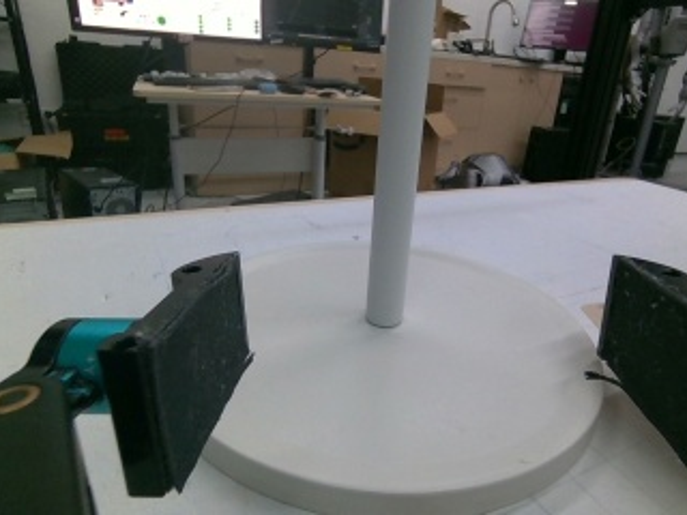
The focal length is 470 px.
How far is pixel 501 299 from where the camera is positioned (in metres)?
0.26

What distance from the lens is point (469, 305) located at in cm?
25.6

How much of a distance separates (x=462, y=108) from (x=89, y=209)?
236.6cm

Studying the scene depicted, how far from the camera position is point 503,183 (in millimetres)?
2599

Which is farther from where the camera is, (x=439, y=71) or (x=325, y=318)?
(x=439, y=71)

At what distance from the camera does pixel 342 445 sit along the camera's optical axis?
0.528 feet

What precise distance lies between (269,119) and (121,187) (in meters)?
0.91

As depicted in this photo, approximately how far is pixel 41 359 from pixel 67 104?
9.742 ft

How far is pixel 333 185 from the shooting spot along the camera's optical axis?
2689 millimetres

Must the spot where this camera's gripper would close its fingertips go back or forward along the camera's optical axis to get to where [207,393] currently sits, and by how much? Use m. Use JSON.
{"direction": "back", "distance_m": 0.030}

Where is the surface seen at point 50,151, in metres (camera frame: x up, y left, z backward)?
(0.475, 1.304, -2.175)

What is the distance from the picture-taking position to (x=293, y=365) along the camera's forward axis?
201mm

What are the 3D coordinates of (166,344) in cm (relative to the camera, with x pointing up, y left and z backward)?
(-1.2, 2.5, -6.8)

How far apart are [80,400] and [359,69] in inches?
108.09

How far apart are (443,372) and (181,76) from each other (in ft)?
5.46

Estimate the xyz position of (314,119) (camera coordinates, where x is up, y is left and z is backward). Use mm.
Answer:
(603, 121, -2045)

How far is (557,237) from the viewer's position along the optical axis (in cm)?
40.2

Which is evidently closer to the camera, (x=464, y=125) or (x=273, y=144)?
(x=273, y=144)

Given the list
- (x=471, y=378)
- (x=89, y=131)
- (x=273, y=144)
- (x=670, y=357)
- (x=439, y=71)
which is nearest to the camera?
(x=670, y=357)

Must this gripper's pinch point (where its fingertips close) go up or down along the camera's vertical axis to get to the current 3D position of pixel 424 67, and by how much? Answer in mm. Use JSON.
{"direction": "up", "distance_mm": 85}

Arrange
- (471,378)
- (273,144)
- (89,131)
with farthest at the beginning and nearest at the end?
(89,131) > (273,144) > (471,378)

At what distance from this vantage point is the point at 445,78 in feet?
9.57

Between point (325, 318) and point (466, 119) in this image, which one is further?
point (466, 119)

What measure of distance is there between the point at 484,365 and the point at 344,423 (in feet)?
0.24

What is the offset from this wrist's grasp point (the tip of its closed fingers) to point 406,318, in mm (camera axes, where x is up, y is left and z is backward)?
(-24, -15, -128)

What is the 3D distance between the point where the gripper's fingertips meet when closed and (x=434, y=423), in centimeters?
8.2

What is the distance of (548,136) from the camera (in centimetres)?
309.0
